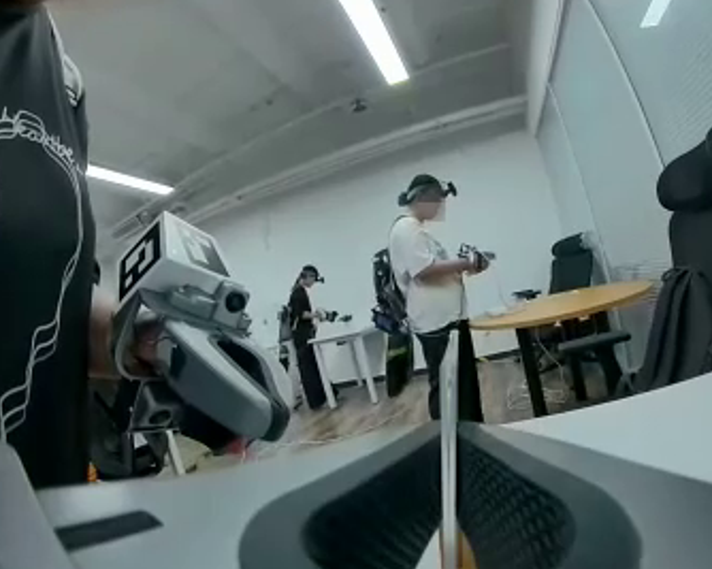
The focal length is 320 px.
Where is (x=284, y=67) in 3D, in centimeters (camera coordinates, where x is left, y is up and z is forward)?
(93.9, 242.0, 335.9)

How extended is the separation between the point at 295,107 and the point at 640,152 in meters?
4.139

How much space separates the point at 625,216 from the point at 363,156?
302.2 cm

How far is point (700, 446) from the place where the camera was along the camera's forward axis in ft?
0.481

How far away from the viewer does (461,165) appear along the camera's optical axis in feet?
11.503

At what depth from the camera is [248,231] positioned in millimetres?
4953

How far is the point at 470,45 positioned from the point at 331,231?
283.0cm

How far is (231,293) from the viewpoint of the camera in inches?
10.52

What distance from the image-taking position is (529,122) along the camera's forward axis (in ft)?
9.673

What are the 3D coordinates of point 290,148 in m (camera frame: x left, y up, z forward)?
(0.936, 1.809, 4.291)

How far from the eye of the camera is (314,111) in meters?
3.310

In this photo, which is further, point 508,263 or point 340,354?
point 340,354

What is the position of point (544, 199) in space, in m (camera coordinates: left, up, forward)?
(-2.048, 0.964, 3.068)

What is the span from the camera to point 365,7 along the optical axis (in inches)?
70.60

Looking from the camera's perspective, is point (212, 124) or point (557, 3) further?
point (212, 124)

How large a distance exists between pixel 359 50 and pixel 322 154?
52.96 inches

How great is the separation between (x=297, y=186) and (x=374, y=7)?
2.899m

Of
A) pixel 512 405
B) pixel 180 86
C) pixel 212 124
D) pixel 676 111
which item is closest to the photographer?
pixel 676 111

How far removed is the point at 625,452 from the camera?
19.7 centimetres

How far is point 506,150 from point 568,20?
80.34 inches

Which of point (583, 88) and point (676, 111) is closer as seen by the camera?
point (676, 111)

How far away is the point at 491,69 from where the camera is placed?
294.6 cm

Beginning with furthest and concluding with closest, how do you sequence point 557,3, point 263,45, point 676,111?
point 263,45 → point 557,3 → point 676,111
